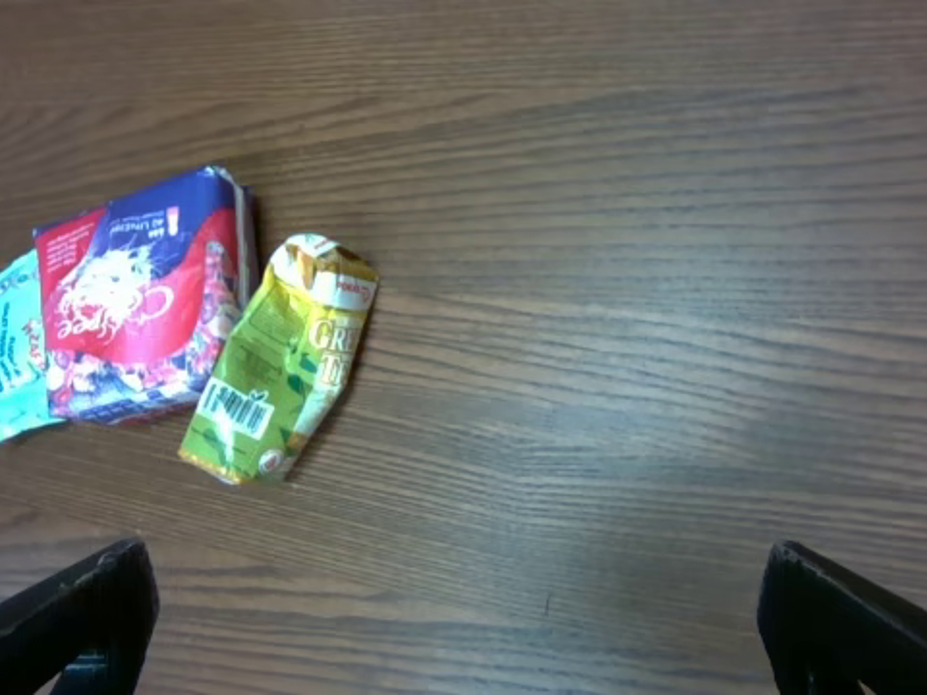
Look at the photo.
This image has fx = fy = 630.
**Suppose the pale green packet near (286, 360) and the teal packet near (6, 346) trade spots. Would the pale green packet near (286, 360) then be the one farther left in the image?
1) yes
2) no**
1) yes

**To centre the teal packet near (6, 346) in a zoomed-in view, which direction should the image itself be dragged, left or right?
1) left
2) right**
2) right

